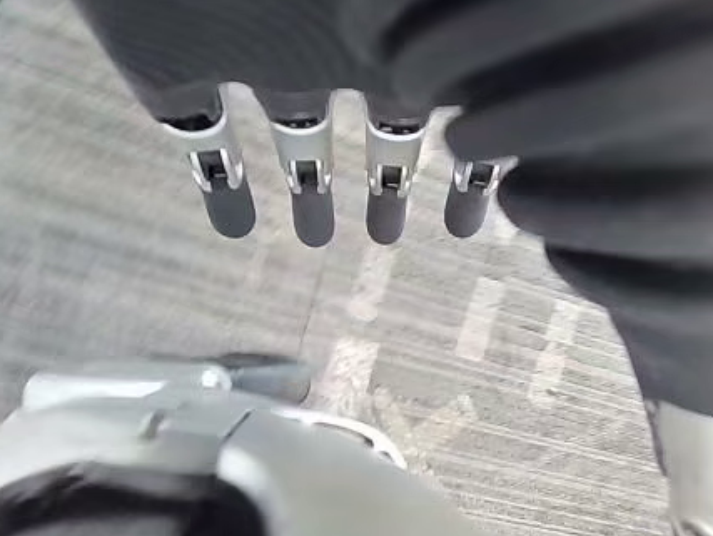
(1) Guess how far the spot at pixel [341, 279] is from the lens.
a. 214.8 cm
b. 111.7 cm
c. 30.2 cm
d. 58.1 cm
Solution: d.
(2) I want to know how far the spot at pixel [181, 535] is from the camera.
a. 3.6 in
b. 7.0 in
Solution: a.
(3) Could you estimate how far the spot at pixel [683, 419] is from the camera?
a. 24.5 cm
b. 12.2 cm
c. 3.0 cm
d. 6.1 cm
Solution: d.
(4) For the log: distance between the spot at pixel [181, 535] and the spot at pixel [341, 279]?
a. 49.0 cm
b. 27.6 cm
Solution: a.
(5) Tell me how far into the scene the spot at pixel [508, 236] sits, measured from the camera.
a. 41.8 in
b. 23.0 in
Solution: b.
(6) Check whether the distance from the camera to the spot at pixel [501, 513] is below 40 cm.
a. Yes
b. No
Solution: b.
